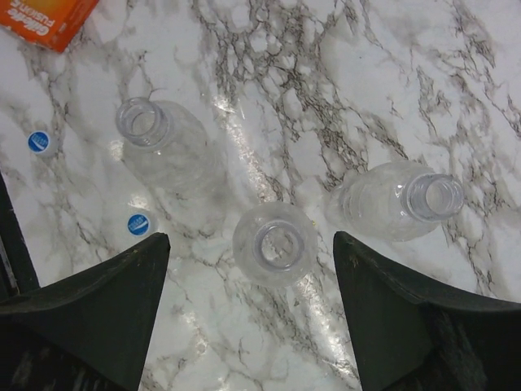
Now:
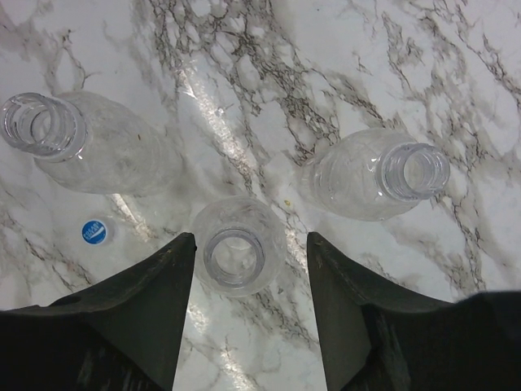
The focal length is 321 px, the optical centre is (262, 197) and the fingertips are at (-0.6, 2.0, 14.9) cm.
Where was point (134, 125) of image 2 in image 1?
[201, 133]
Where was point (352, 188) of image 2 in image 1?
[380, 208]
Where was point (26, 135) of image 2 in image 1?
[129, 129]
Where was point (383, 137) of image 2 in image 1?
[409, 168]
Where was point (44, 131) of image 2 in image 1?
[143, 127]
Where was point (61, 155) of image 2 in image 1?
[152, 148]
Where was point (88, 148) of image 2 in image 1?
[169, 146]
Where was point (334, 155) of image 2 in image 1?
[365, 180]
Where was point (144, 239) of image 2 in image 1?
[180, 237]
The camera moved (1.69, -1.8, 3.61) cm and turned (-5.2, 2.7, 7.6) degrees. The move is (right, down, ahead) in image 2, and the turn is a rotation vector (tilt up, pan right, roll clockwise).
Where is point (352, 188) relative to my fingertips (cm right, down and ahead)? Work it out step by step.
In image 1: (380, 208)
Lens distortion: small
Corrected for the turn = (380, 208) rotated by (5.2, -2.7, -7.6) degrees = (362, 164)
Disparity in y = 164 - 188 = -24 px
Pixels from centre = 164 - 197 = -33 px
Depth = (focal length · move down - pixels from centre · move ahead) / disparity = (321 · (-1.8) - (-33) · 3.61) / (-24) = (-577.8 - (-119.13)) / (-24) = -458.67 / (-24) = 19.1 cm
Right of the camera = (x - centre x) · depth / focal length = (352 - 262) · 19.1 / 321 = 5.4 cm
Down from the camera = (y - centre y) · depth / focal length = (188 - 197) · 19.1 / 321 = -0.5 cm
Offset = (right, down, depth) - fingertips = (5.4, -0.5, 19.1) - (-0.6, 2.0, 14.9) = (6.0, -2.5, 4.2) cm
If I closed now, would that point be between the fingertips? no
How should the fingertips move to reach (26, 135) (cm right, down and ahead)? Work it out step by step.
In image 1: (129, 129)
Lens distortion: small
Corrected for the turn = (129, 129) rotated by (5.2, -2.7, -7.6) degrees = (98, 116)
Disparity in x = 98 - 26 = 72 px
Pixels from centre = 98 - 262 = -164 px
Depth = (focal length · move right - pixels from centre · move ahead) / disparity = (321 · 1.69 - (-164) · 3.61) / 72 = (542.49 - (-592.04)) / 72 = 1134.53 / 72 = 15.8 cm
Right of the camera ≈ -11.8 cm
Down from the camera ≈ -3.1 cm
Offset = (right, down, depth) - fingertips = (-11.8, -3.1, 15.8) - (-0.6, 2.0, 14.9) = (-11.2, -5.1, 0.9) cm
If I closed now, would that point be between the fingertips? no
